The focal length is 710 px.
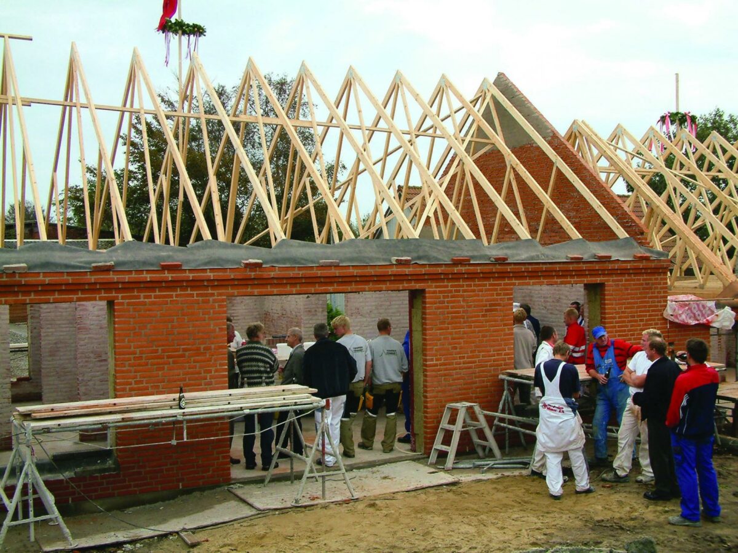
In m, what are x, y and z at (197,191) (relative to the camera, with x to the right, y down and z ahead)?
(-7.39, -3.67, 30.52)

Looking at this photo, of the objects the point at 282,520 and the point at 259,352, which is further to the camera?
the point at 259,352

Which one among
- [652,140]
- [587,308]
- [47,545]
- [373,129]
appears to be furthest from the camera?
[652,140]

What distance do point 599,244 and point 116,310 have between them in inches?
291

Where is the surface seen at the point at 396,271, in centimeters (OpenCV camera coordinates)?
(38, -7, 952)

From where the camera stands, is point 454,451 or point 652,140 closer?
point 454,451

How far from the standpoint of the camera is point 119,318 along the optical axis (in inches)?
318

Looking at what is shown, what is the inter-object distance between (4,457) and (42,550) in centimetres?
234

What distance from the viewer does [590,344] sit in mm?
9500

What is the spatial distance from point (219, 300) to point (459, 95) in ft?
28.2

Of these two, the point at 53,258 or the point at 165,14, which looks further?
the point at 165,14

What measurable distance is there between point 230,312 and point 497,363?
8.81 meters

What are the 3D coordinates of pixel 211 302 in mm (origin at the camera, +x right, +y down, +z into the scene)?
(-1909, 316, 8562)

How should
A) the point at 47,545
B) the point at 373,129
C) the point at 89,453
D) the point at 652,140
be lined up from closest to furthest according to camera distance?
1. the point at 47,545
2. the point at 89,453
3. the point at 373,129
4. the point at 652,140

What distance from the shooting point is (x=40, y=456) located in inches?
321

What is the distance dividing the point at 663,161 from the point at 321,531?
53.1 feet

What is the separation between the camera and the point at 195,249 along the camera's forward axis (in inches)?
337

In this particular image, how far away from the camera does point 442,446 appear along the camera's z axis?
9461 millimetres

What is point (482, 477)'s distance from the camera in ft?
29.1

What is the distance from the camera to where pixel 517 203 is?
15.6 m

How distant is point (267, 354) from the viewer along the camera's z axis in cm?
927

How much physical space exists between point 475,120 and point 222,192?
64.1 feet

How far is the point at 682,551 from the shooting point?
21.6ft
